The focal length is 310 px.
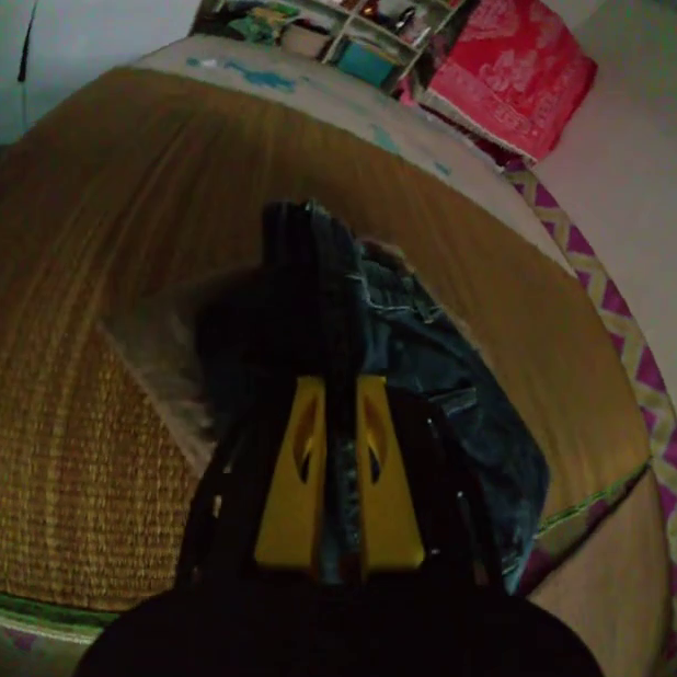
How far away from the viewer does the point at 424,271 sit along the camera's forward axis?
0.666 metres

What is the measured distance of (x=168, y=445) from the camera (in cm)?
26.6

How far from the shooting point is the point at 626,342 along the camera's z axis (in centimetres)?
133.4

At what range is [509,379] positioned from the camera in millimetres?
613

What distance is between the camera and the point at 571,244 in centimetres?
169.8

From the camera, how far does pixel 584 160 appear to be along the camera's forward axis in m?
1.592

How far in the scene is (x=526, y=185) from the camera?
2.000 metres

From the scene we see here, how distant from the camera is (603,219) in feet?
4.968

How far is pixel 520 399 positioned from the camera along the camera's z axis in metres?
0.597
